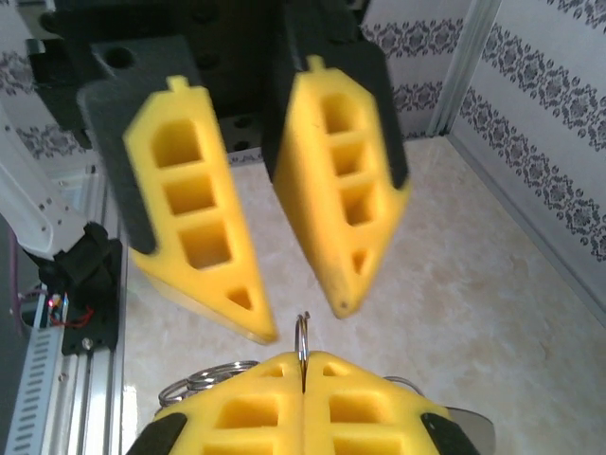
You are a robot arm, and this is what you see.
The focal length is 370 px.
I'd like to know which is nearer the camera: the surface at (84, 104) or the surface at (491, 136). Answer in a sentence. Answer: In this photo, of the surface at (84, 104) and the surface at (491, 136), the one closer to the camera is the surface at (84, 104).
what is distance of the surface at (443, 354) to the camera
Answer in a sentence. Answer: The depth of the surface at (443, 354) is 53.3 cm.
Is it more than 30 cm from the camera to the surface at (407, 301)? Answer: Yep
Tell me the distance from the viewpoint to the surface at (557, 56). Answer in a sentence. Answer: The surface at (557, 56) sits 61.7 cm from the camera.
